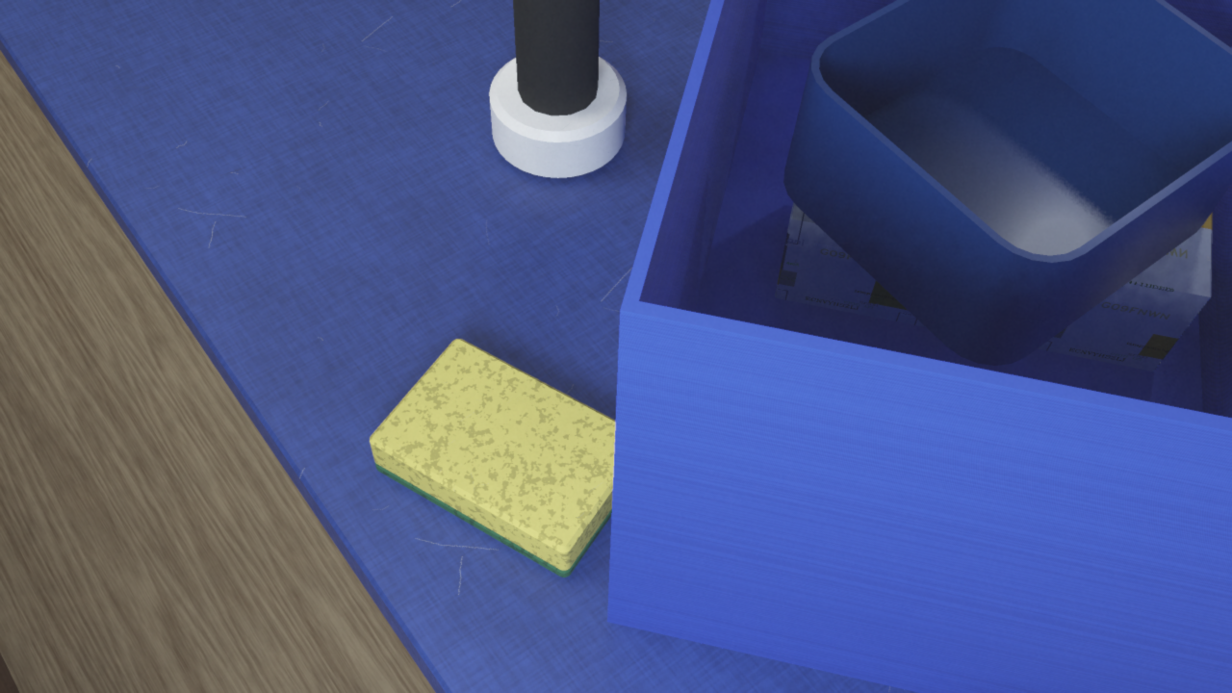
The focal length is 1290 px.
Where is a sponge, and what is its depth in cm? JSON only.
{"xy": [503, 455], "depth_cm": 57.2}
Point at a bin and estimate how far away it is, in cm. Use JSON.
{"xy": [1013, 151], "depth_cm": 60.5}
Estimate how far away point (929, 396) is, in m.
0.38
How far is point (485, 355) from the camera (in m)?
0.60
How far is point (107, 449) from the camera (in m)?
1.68
